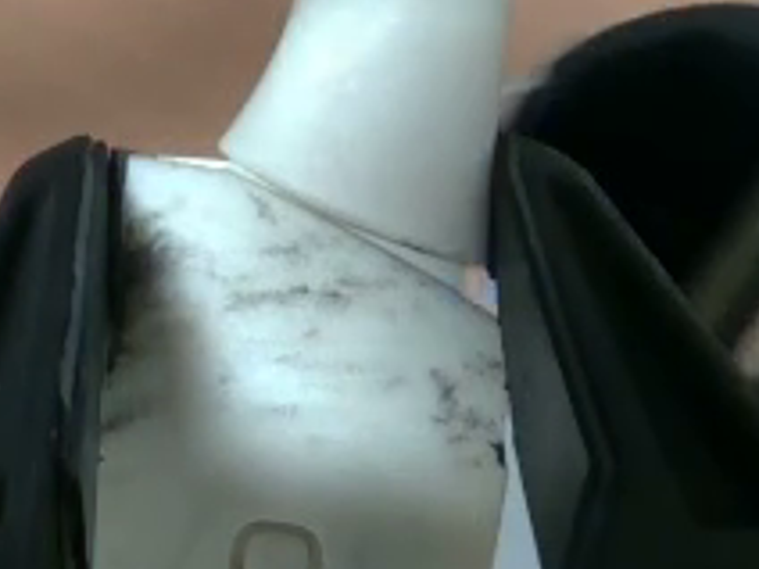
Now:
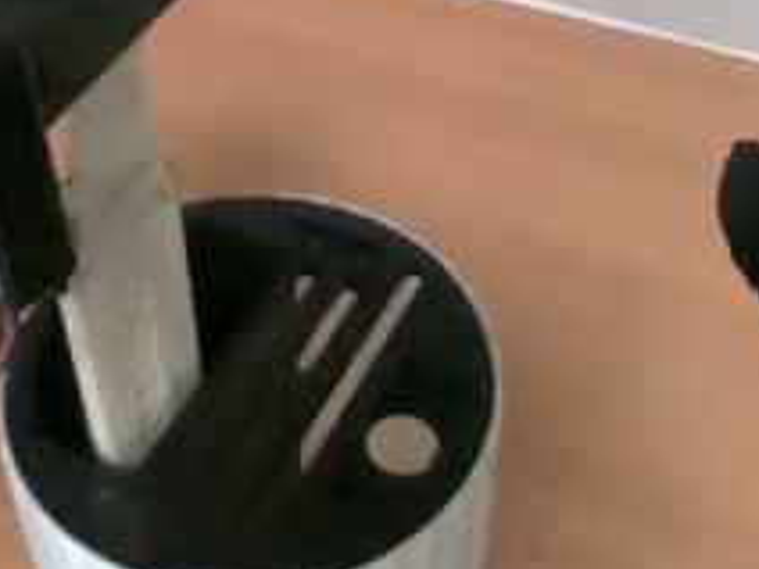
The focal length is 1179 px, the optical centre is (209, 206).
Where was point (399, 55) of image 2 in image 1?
out of view
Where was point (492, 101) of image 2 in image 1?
out of view
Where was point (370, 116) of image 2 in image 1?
out of view
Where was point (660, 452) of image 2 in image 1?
out of view
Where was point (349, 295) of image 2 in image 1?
out of view
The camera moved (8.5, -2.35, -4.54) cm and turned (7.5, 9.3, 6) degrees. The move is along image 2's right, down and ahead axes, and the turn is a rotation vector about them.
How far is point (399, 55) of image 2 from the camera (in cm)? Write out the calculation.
Same point in image 1: out of view, so can't triangulate
Estimated depth ≈ 80.1 cm
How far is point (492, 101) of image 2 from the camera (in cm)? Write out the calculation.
Same point in image 1: out of view, so can't triangulate
Estimated depth ≈ 76.0 cm
